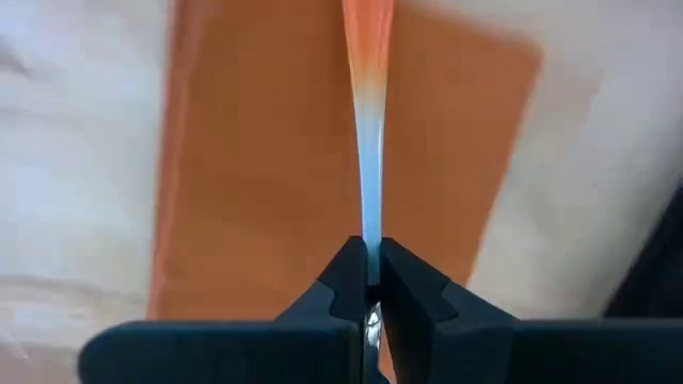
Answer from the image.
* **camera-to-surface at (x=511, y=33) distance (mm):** 130
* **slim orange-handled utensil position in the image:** (x=369, y=127)
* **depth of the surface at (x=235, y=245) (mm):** 137
